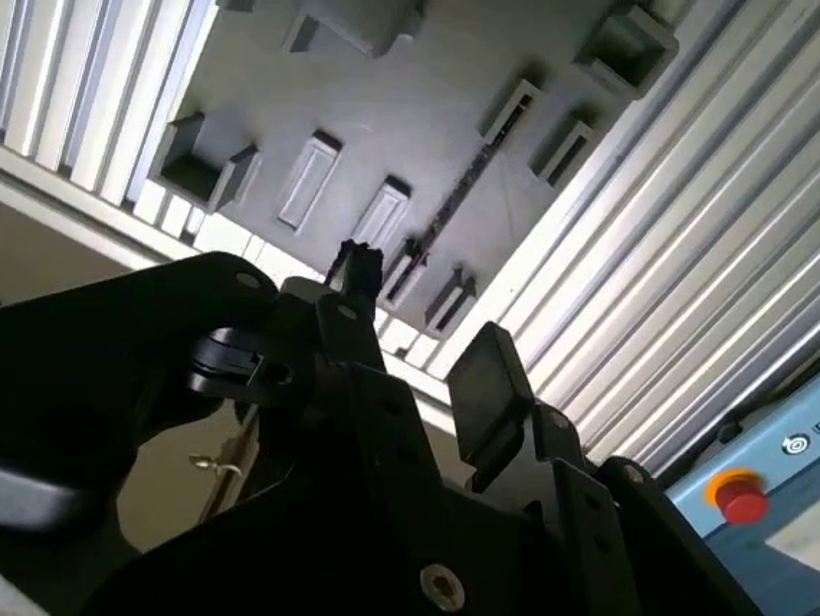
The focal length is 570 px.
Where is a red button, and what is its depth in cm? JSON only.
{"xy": [741, 498], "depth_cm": 36.0}
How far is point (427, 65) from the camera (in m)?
0.299
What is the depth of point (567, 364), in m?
0.391
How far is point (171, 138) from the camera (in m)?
0.289
